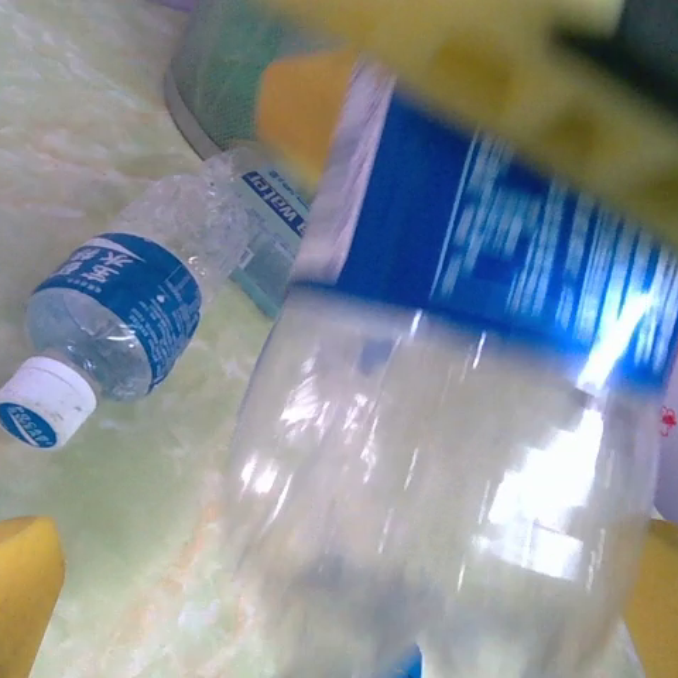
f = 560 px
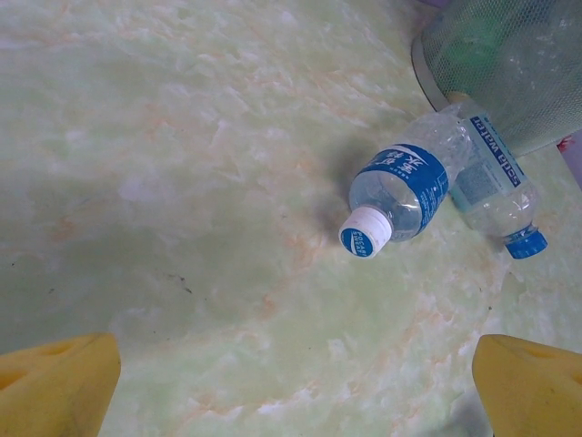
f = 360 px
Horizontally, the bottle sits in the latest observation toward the right.
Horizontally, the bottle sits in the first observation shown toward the left.
